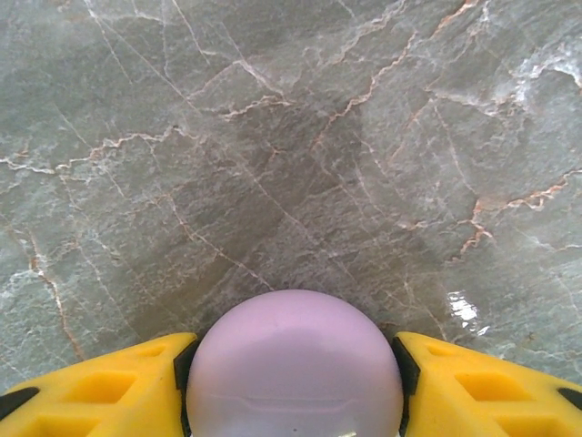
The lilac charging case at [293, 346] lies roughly 2 cm from the fingertips.
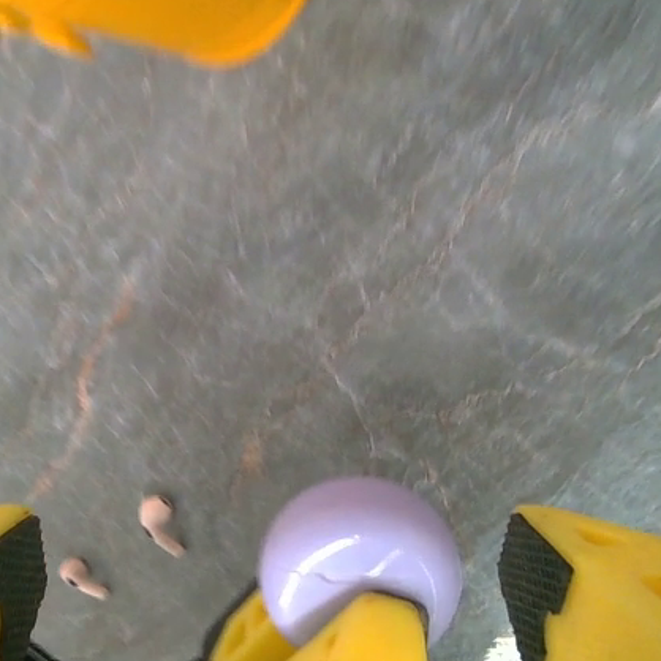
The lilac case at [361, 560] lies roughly 6 cm from the fingertips.
